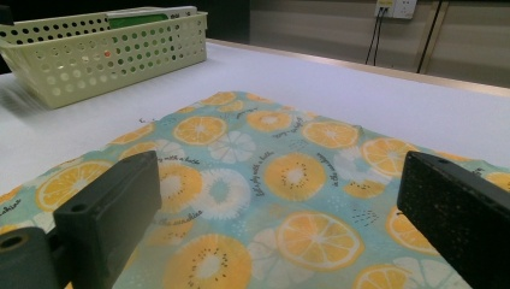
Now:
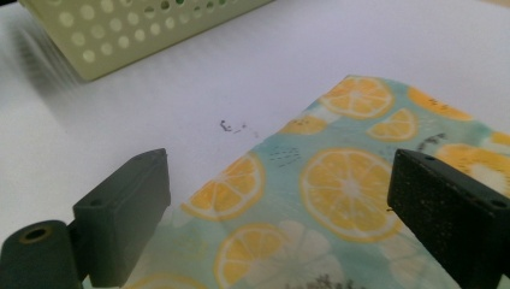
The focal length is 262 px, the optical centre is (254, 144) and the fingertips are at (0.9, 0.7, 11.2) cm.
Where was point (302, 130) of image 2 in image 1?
[182, 111]
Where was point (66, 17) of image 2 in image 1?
[46, 66]
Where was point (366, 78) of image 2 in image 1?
[226, 92]
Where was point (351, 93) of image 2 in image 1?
[215, 97]
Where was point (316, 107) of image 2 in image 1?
[194, 104]
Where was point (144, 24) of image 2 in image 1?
[96, 74]
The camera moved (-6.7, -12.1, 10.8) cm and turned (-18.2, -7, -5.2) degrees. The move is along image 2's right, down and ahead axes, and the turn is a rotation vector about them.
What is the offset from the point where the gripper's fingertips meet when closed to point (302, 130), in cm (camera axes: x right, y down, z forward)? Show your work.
Same point in image 1: (182, 111)
Lens distortion: small
Without the rotation = (182, 111) rotated by (18.2, 7, 5.2) degrees = (218, 16)
Shift in y = 16 − 130 = -114 px
Pixels from centre = 16 − 144 = -128 px
Depth = (focal length × move down − pixels from centre × move ahead) / shift = (262 × (-12.1) − (-128) × 10.8) / (-114) = (-3170.2 − (-1382.4)) / (-114) = -1787.8 / (-114) = 15.7 cm
Right of the camera = (x − centre x) × depth / focal length = (302 − 254) × 15.7 / 262 = 2.9 cm
Down from the camera = (y − centre y) × depth / focal length = (130 − 144) × 15.7 / 262 = -0.8 cm
From the fingertips = (right, down, depth) − fingertips = (2.9, -0.8, 15.7) − (0.9, 0.7, 11.2) = (2.0, -1.5, 4.5) cm
Between the fingers? no
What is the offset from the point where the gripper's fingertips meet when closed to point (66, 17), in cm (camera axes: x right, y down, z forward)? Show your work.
Same point in image 1: (46, 66)
Lens distortion: small
Without the rotation = (46, 66) rotated by (18.2, 7, 5.2) degrees = (77, -45)
Shift in y = -45 − 17 = -62 px
Pixels from centre = -45 − 144 = -189 px
Depth = (focal length × move down − pixels from centre × move ahead) / shift = (262 × (-12.1) − (-189) × 10.8) / (-62) = (-3170.2 − (-2041.2)) / (-62) = -1129 / (-62) = 18.2 cm
Right of the camera ≈ -13.2 cm
Down from the camera ≈ -8.9 cm
From the fingertips = (right, down, depth) − fingertips = (-13.2, -8.9, 18.2) − (0.9, 0.7, 11.2) = (-14.1, -9.6, 7.0) cm
Between the fingers? no
